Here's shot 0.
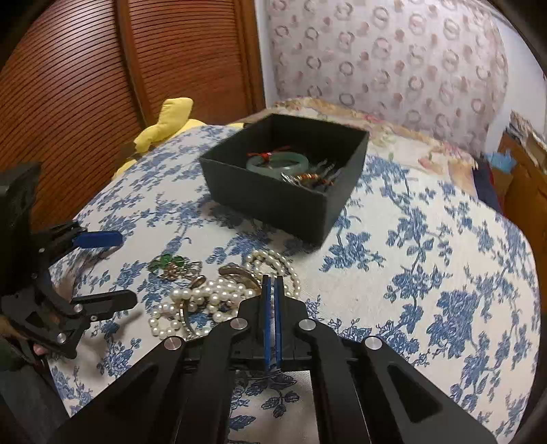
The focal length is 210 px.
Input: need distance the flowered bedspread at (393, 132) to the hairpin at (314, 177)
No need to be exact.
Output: About 109 cm
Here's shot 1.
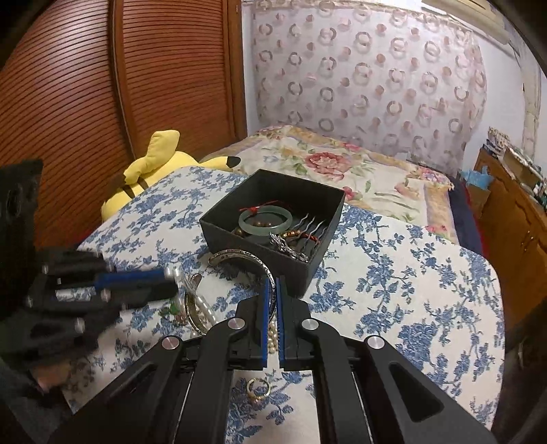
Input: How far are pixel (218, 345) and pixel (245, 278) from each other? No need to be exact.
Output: About 17 cm
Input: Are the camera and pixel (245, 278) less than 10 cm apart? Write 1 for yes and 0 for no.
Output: 0
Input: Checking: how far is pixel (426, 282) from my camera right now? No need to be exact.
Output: About 21 cm
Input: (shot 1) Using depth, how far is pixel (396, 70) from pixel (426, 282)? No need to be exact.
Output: About 196 cm
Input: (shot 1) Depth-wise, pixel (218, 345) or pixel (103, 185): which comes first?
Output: Pixel (218, 345)
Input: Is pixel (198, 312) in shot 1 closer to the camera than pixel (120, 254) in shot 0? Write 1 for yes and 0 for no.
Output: 1
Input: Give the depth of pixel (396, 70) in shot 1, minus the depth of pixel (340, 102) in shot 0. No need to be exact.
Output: -52 cm
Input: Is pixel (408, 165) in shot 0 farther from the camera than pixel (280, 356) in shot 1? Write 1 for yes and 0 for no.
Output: 1
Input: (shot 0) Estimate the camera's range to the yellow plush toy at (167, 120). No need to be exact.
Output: About 54 cm
